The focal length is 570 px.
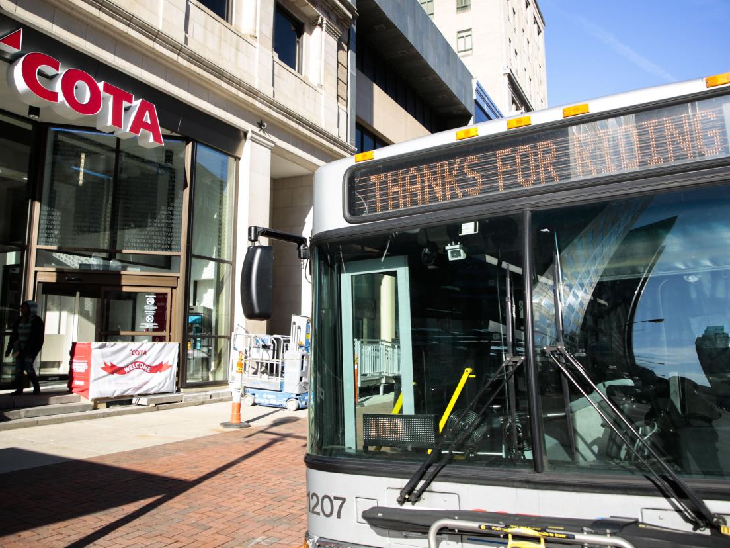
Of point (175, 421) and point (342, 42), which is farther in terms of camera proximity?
point (342, 42)

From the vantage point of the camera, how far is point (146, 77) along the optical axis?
12.4 m

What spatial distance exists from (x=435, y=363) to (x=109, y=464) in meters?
5.91

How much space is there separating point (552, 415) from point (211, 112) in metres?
13.4

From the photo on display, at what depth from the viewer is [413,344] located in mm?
2820

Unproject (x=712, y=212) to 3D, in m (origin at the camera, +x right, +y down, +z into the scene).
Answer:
(1.43, -0.25, 2.32)

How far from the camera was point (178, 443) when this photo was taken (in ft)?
28.1

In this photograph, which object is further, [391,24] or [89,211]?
[391,24]

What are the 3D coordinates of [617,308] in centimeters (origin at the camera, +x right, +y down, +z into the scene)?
(106, 14, 239)

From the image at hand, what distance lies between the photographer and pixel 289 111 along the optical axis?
16.1 m

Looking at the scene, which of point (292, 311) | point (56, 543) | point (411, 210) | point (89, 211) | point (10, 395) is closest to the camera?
point (411, 210)

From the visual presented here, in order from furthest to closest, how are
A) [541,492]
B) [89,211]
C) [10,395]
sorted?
[89,211]
[10,395]
[541,492]

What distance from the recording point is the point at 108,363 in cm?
1097

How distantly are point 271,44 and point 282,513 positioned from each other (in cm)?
1350

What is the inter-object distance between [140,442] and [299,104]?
11.3 metres

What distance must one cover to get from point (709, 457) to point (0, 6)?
11.7m

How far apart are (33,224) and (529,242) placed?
12.8 meters

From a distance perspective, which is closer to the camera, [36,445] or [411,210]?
[411,210]

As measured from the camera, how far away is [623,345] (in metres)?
2.35

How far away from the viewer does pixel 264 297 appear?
3229mm

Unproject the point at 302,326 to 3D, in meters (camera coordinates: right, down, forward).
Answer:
(-1.38, 1.17, 12.77)

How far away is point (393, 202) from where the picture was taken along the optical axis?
303 centimetres

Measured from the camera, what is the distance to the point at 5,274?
12263 millimetres
